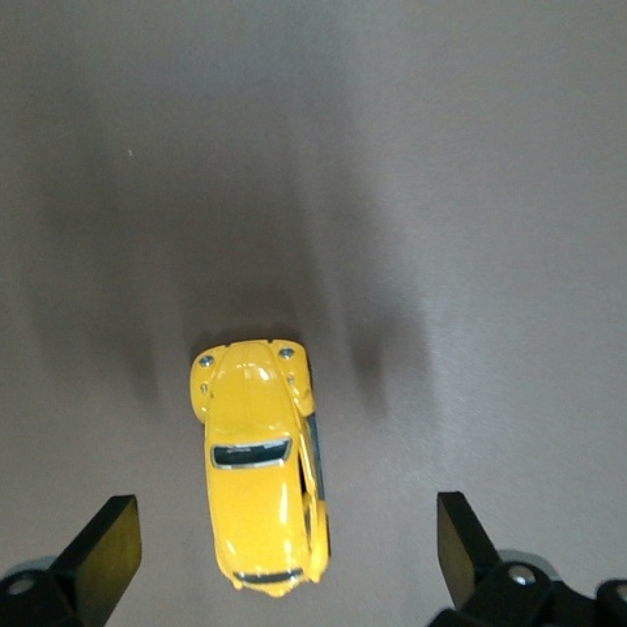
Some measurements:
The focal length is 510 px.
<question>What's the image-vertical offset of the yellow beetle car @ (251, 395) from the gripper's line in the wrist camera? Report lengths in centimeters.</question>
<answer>2.9 cm up</answer>
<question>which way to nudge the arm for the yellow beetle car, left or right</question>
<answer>Left</answer>
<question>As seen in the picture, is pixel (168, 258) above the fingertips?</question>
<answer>Yes</answer>
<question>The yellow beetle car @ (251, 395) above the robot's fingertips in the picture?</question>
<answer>Yes</answer>
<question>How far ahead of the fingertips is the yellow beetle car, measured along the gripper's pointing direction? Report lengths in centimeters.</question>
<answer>2.0 cm</answer>
